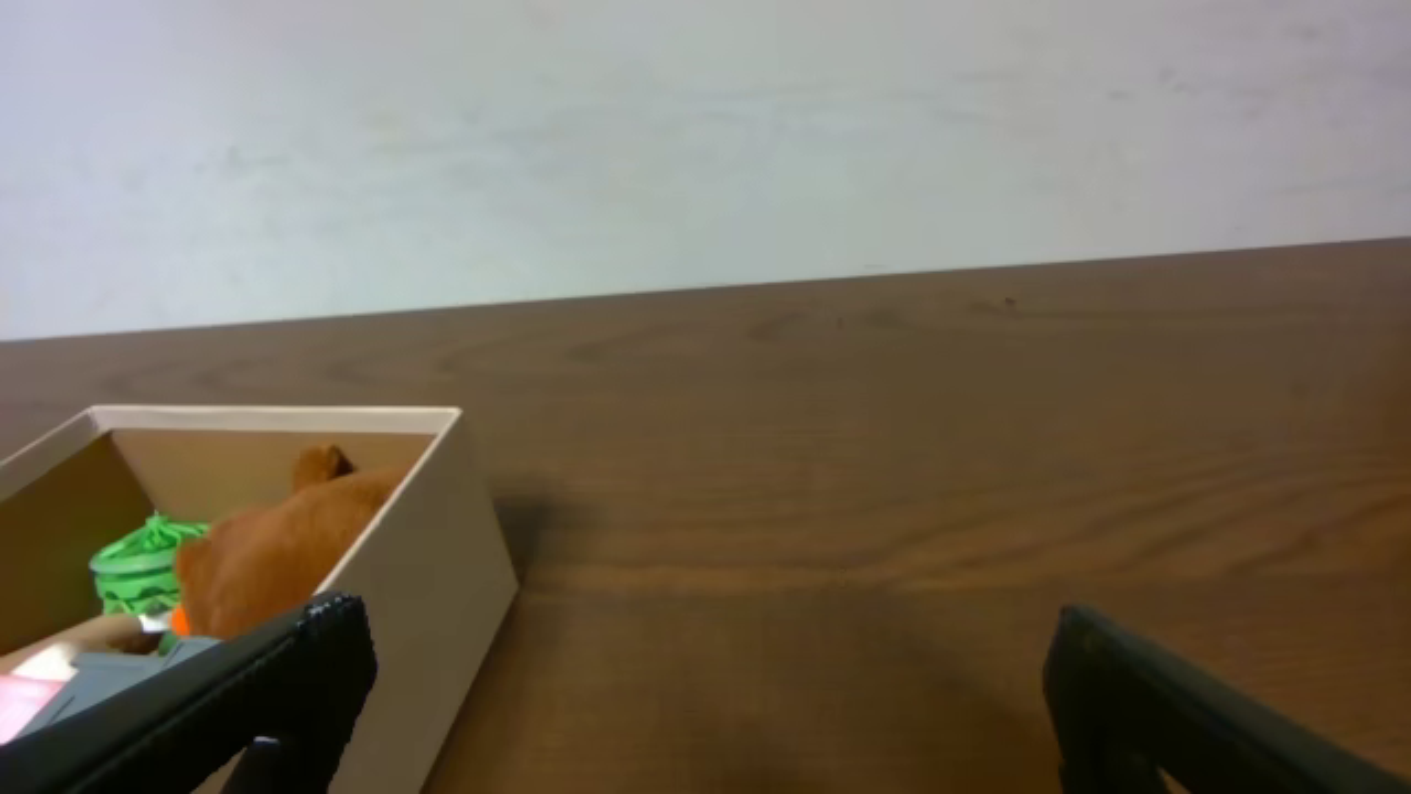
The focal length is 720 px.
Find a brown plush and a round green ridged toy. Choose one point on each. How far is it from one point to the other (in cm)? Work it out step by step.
Brown plush: at (252, 570), depth ~ 25.3 cm
Round green ridged toy: at (135, 581), depth ~ 30.0 cm
Difference across the image ~ 8.2 cm
Depth difference = 30.0 - 25.3 = 4.7 cm
Total distance = sqrt(difference across the image**2 + depth difference**2) = sqrt(8.2**2 + 4.7**2) = 9.5 cm
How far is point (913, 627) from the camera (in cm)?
29.5
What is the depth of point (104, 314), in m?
0.666
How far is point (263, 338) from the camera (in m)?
0.623
